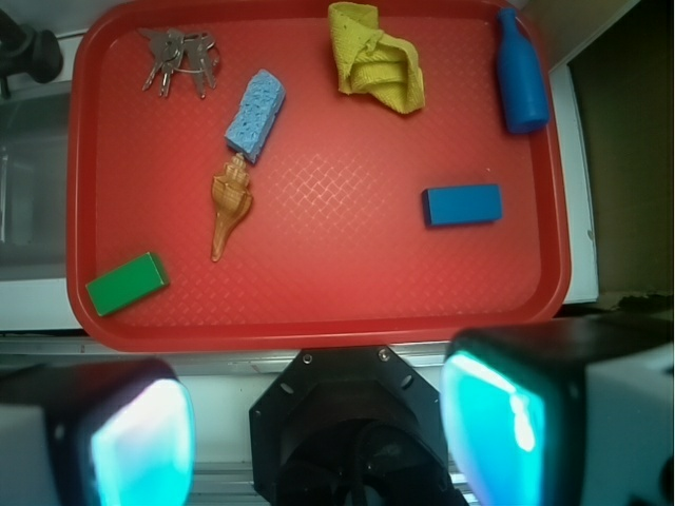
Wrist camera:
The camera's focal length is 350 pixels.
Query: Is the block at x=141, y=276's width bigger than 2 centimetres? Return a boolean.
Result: true
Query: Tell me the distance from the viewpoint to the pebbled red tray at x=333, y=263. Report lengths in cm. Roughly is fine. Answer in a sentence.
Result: The pebbled red tray at x=333, y=263 has a depth from the camera of 29 centimetres.
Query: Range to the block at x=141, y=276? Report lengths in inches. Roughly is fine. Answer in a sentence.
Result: The camera sees the block at x=141, y=276 at a depth of 11 inches.
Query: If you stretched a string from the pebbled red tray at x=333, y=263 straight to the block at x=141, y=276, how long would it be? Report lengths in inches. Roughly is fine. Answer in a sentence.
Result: Going straight from the pebbled red tray at x=333, y=263 to the block at x=141, y=276 covers 6 inches.
